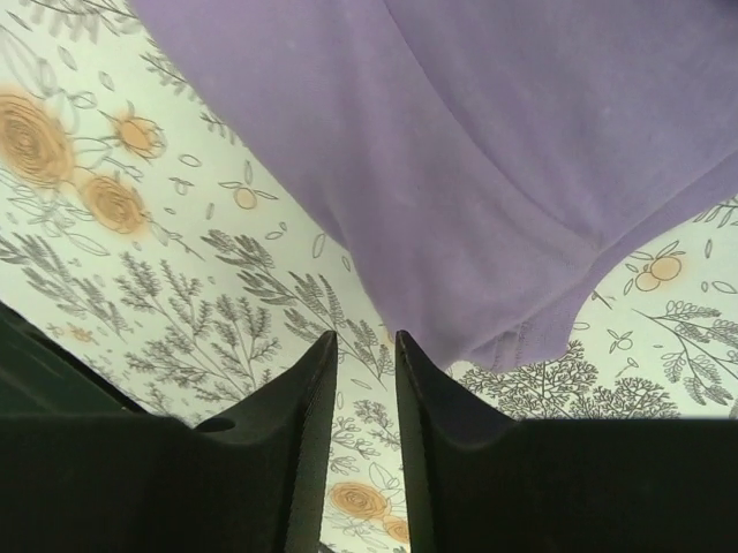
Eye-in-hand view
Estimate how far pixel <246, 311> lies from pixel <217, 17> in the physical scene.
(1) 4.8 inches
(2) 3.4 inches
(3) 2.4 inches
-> 1
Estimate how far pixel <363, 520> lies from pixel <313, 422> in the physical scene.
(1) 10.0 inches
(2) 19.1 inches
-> 1
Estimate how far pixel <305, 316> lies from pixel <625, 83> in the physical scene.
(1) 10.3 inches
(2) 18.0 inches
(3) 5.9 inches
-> 3
